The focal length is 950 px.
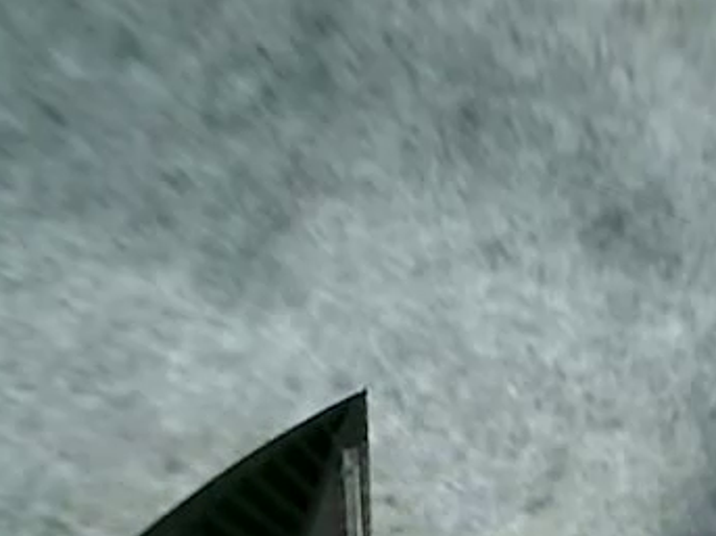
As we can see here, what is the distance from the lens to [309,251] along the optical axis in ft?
0.46

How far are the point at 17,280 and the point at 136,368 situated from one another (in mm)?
21

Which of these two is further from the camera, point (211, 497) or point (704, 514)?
point (704, 514)

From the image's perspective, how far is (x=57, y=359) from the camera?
145mm

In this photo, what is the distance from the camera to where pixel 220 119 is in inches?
5.29

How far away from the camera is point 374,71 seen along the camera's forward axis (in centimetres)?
13.2

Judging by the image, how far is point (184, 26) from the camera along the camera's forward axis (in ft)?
0.43

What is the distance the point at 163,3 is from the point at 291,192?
0.101 ft

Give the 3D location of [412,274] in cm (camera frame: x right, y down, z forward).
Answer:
(0.8, 0.1, 14.1)

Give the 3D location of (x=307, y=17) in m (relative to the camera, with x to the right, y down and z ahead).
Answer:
(-0.007, -0.034, 0.130)

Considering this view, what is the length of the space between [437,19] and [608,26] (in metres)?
0.02

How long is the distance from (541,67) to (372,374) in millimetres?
52

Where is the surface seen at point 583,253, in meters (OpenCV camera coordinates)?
(0.033, -0.002, 0.139)

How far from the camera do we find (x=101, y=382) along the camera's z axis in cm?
14.7

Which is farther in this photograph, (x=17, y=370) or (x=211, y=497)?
(x=17, y=370)

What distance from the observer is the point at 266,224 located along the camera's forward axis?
13.9 cm

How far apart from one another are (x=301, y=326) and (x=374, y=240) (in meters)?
0.02

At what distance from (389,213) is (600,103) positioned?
1.33 inches

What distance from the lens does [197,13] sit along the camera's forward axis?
130 millimetres

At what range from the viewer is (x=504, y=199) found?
13.7cm

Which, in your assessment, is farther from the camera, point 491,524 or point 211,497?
point 491,524
